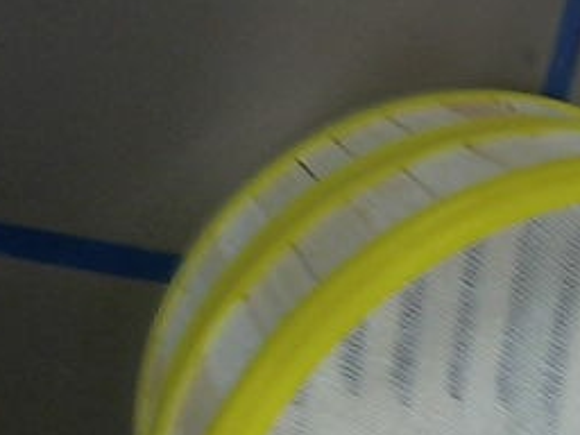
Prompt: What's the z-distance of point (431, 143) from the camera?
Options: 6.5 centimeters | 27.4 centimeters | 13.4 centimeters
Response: 27.4 centimeters

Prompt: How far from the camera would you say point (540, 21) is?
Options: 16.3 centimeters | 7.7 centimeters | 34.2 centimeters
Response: 34.2 centimeters

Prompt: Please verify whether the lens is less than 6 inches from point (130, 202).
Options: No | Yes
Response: No

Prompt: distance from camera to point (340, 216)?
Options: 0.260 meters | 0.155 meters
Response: 0.260 meters

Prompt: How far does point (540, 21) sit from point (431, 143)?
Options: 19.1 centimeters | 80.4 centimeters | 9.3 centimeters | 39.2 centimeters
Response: 9.3 centimeters

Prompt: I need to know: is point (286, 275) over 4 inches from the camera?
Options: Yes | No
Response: Yes

